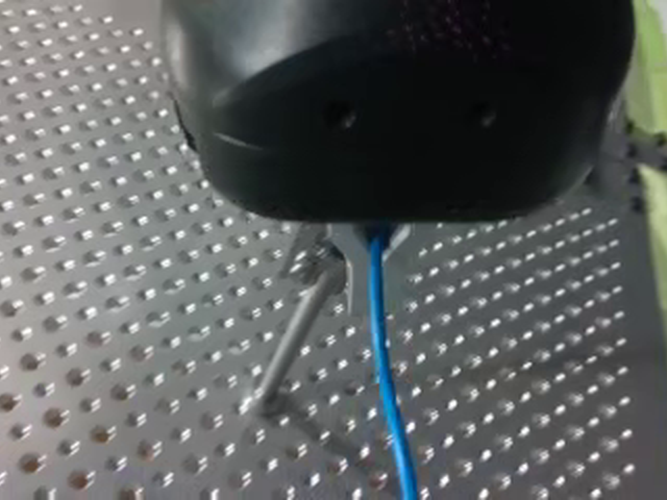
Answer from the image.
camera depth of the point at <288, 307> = 13 in
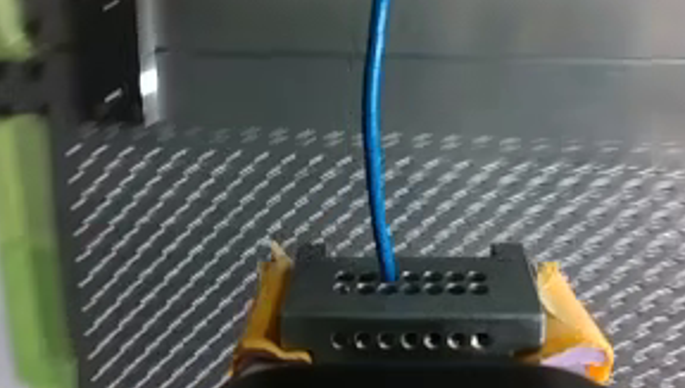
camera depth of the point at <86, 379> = 23 in
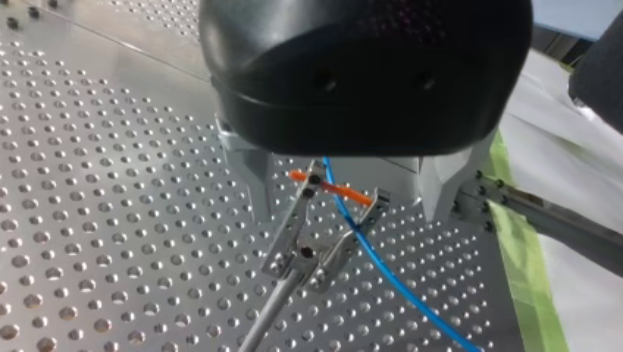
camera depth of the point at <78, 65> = 16 in
